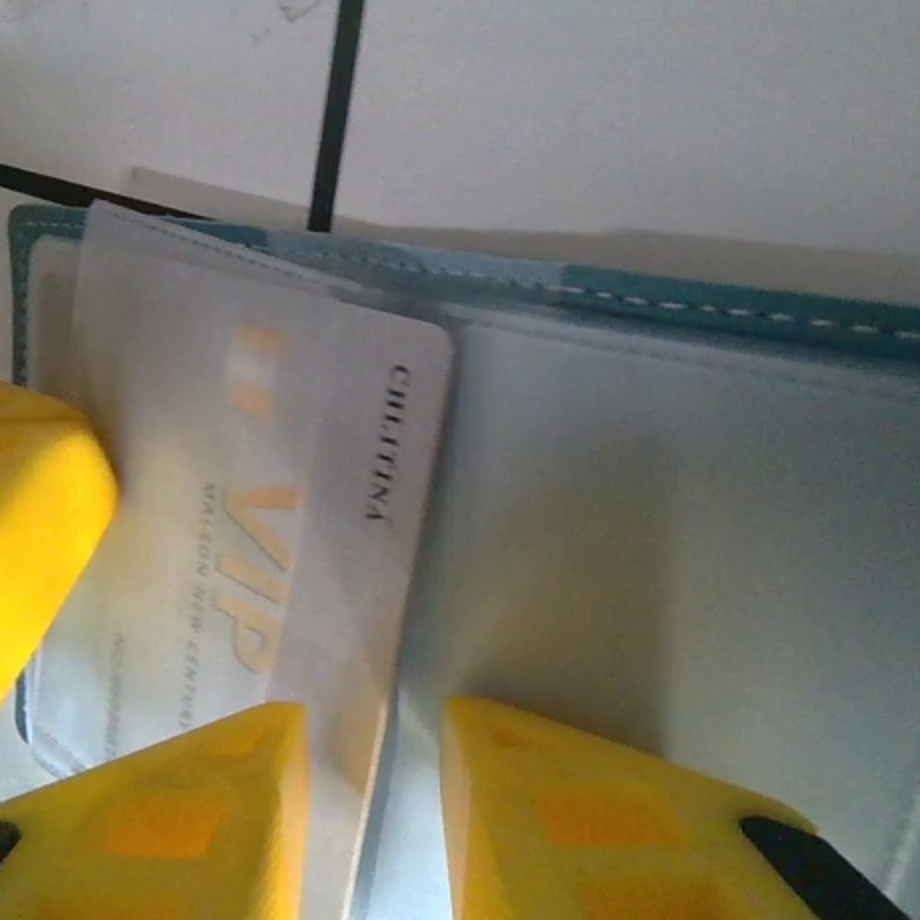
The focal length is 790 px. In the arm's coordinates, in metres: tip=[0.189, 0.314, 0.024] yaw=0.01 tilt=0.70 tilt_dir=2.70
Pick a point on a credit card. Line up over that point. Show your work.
Credit card: pixel (297, 481)
Going straight down, the gripper lands at: (399, 719)
Error right in the image ≈ -0.015 m
Error up in the image ≈ 0.029 m
Image right, in the arm's axes = (cos(yaw), sin(yaw)) = (cos(0.01), sin(0.01)) = (1.000, 0.010)
Image up, in the arm's axes = (-sin(yaw), cos(yaw)) = (-0.010, 1.000)
Move = error right · image right + error up · image up = -0.015 · (1.000, 0.010) + 0.029 · (-0.010, 1.000) = (-0.015, 0.029) m
Target = tip + move = (0.189, 0.314) + (-0.015, 0.029) = (0.174, 0.343) m
Length of the move = √((-0.015)² + 0.029²) = 0.033 m
Already lined up (within 0.02 m)? 0.033 ≥ 0.02, so no
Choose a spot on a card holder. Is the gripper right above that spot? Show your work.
Card holder: pixel (675, 563)
Going straight down, the gripper lands at: (399, 719)
Error right in the image ≈ 0.030 m
Error up in the image ≈ 0.024 m
Image right, in the arm's axes = (cos(yaw), sin(yaw)) = (cos(0.01), sin(0.01)) = (1.000, 0.010)
Image up, in the arm's axes = (-sin(yaw), cos(yaw)) = (-0.010, 1.000)
Move = error right · image right + error up · image up = 0.030 · (1.000, 0.010) + 0.024 · (-0.010, 1.000) = (0.030, 0.024) m
Target = tip + move = (0.189, 0.314) + (0.030, 0.024) = (0.219, 0.338) m
Length of the move = √(0.030² + 0.024²) = 0.038 m
Lined up (within 0.02 m)? 0.038 ≥ 0.02, so no
